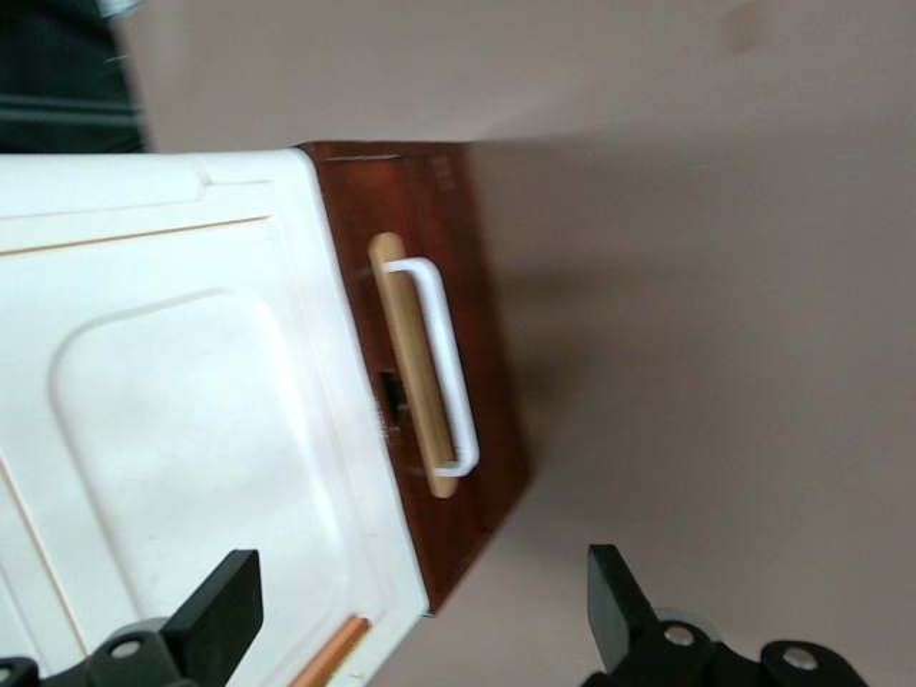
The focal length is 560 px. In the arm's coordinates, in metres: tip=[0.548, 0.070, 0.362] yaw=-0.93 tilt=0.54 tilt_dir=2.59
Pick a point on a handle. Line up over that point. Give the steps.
Handle: pixel (440, 367)
Going straight down, the gripper lands at: (657, 276)
Gap right in the image ≈ -0.129 m
Gap up in the image ≈ -0.054 m
Image right, in the arm's axes = (cos(yaw), sin(yaw)) = (cos(-0.93), sin(-0.93)) = (0.598, -0.802)
Image up, in the arm's axes = (-sin(yaw), cos(yaw)) = (0.802, 0.598)
Move = gap right × image right + gap up × image up = -0.129 × (0.598, -0.802) + (-0.054) × (0.802, 0.598) = (-0.120, 0.071) m
Goal = tip + move = (0.548, 0.070) + (-0.120, 0.071) = (0.428, 0.141) m
Distance to move = √((-0.120)² + 0.071²) = 0.139 m
Lined up before the move (within 0.02 m)? 0.139 ≥ 0.02, so no
